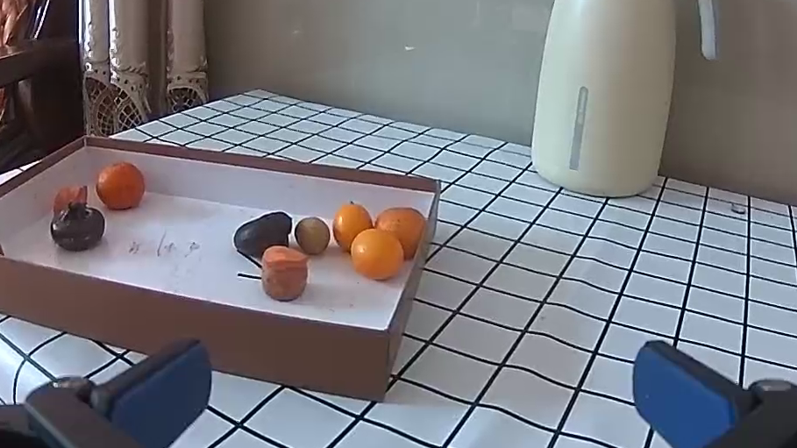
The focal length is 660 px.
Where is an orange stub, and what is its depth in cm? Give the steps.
Location: (285, 273)
Endpoints: (284, 245), (284, 301)
Span in pixels = 301 - 245 = 56 px
True span ~ 3.7 cm
Depth = focal length * true span / span in pixels = 660 * 3.7 / 56 = 43.6 cm
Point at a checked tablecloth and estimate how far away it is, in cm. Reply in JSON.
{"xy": [704, 297], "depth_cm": 45.9}
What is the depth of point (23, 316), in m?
0.363
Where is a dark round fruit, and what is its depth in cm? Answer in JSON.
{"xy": [77, 227], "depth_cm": 44.4}
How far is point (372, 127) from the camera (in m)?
0.786
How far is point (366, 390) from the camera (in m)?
0.340
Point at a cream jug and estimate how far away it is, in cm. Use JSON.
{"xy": [603, 69], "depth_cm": 58.5}
